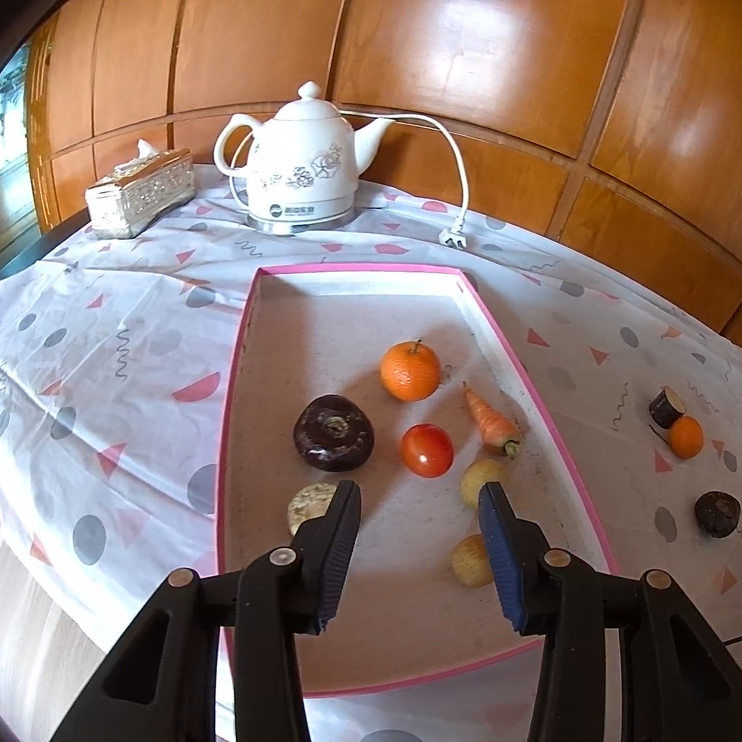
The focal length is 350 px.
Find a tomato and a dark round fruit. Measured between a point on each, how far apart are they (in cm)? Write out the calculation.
Tomato: at (425, 444), depth ≈ 18.7 cm
Dark round fruit: at (333, 434), depth ≈ 18.1 cm
Difference in the image plane ≈ 4.9 cm
Depth difference = 18.7 − 18.1 = 0.6 cm
Distance = √(difference in the image plane² + depth difference²) = √(4.9² + 0.6²) = 4.9 cm
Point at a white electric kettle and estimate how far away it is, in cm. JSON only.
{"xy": [307, 158], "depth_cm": 31.7}
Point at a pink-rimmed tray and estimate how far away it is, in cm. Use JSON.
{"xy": [317, 328], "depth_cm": 26.6}
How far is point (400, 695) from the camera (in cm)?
12.0
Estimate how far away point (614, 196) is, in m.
0.390
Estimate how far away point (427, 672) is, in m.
0.128
